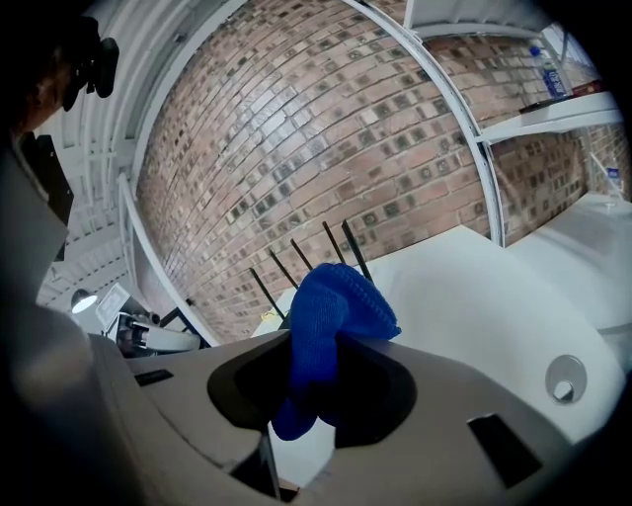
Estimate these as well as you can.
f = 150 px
Query: Give the 3D distance separating point column 193, row 259 and point column 388, row 292. In mm, please. Reply in plain English.
Result: The vector from point column 193, row 259 to point column 388, row 292 has a length of 1324 mm.
Query: Nearer to camera: point column 287, row 269, or point column 245, row 321? Reply in plain English.
Result: Weighing point column 287, row 269 against point column 245, row 321 for camera distance, the nearer is point column 287, row 269.
Query: What's nearer the camera in this picture, point column 193, row 259 or point column 413, row 164? Reply in plain English.
Result: Between point column 193, row 259 and point column 413, row 164, the one that comes first in depth is point column 413, row 164.
